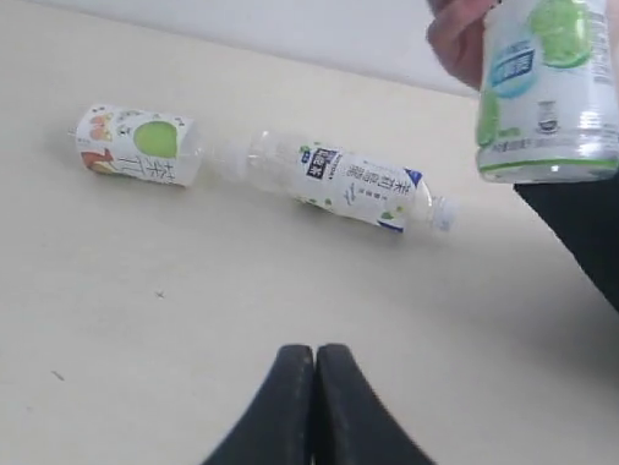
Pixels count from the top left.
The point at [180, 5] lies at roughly 79 centimetres from the camera.
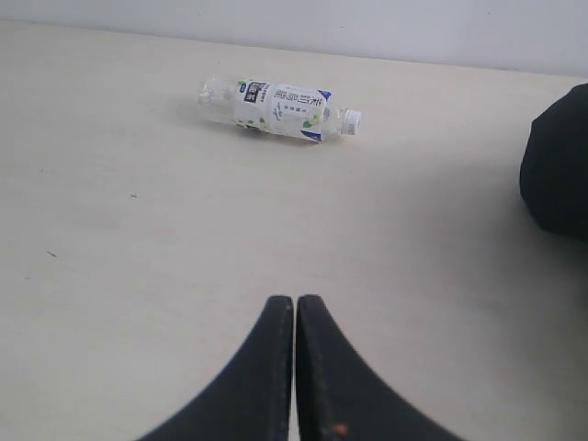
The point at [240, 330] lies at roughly 40 centimetres from the camera.
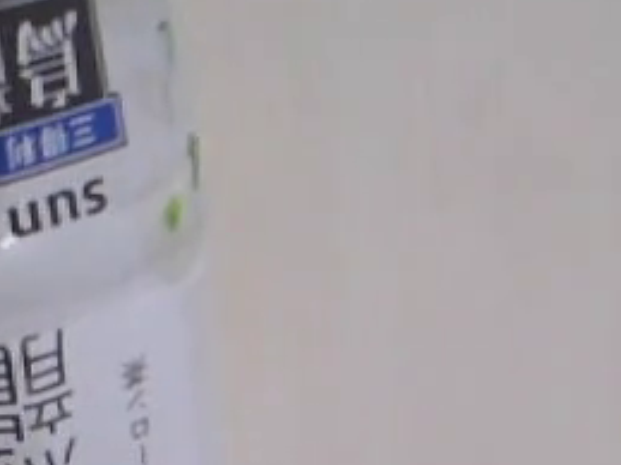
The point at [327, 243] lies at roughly 25 centimetres from the camera.
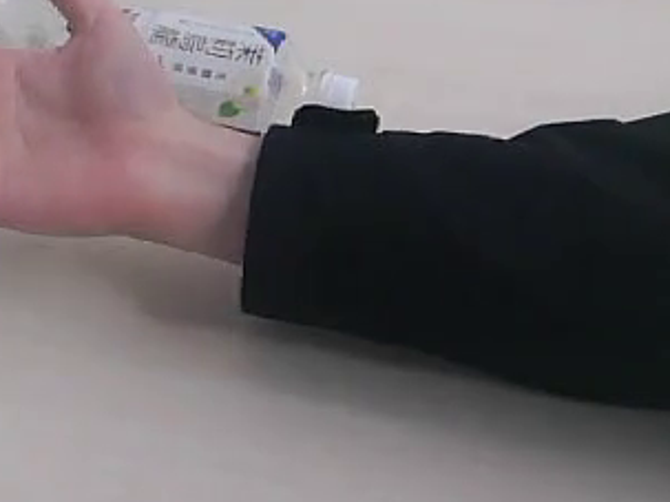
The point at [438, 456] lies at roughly 45 centimetres from the camera.
